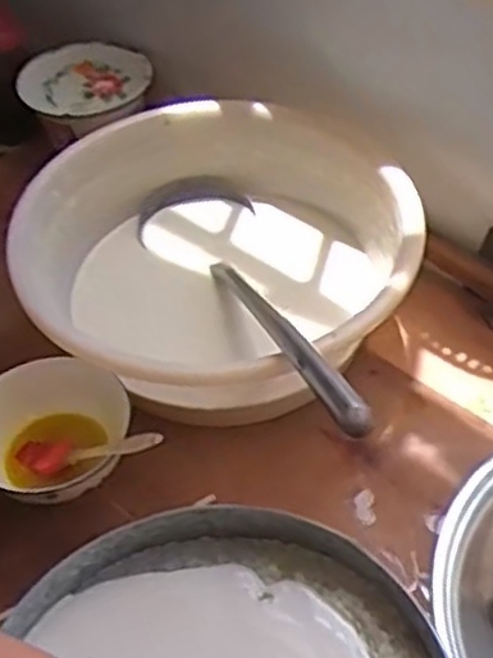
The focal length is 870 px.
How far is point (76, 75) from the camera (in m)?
1.00
